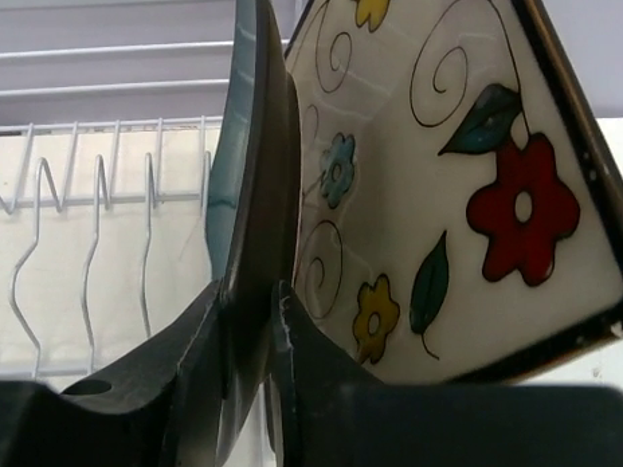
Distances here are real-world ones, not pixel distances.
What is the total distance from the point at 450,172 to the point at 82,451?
0.146 m

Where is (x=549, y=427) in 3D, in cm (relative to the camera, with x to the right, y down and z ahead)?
(1.5, 1.2, 3.5)

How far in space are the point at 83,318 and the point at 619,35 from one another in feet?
1.219

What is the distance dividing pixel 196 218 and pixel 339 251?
0.131 meters

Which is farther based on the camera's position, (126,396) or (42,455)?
(126,396)

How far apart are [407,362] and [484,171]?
63 millimetres

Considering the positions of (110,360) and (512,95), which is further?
(110,360)

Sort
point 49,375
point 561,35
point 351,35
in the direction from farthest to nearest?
point 561,35 → point 49,375 → point 351,35

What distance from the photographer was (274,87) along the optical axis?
6.10 inches

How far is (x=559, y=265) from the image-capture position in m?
0.119

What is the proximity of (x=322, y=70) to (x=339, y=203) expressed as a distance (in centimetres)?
7.7

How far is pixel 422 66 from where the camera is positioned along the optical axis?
0.187 m

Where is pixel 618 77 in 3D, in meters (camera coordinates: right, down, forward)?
(0.208, -0.106, 0.371)

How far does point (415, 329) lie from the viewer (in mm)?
169

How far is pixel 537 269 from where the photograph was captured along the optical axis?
4.92 inches

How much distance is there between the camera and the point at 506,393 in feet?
0.118

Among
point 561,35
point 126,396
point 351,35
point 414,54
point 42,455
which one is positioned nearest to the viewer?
point 42,455

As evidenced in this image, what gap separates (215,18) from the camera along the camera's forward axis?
30.7 cm

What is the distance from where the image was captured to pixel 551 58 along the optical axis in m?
0.122

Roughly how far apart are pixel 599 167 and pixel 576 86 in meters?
0.021

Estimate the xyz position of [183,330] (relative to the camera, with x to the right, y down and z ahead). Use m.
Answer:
(-0.025, 0.019, 0.102)

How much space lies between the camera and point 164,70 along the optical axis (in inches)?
13.08

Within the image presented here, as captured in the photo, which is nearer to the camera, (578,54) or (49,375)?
(49,375)
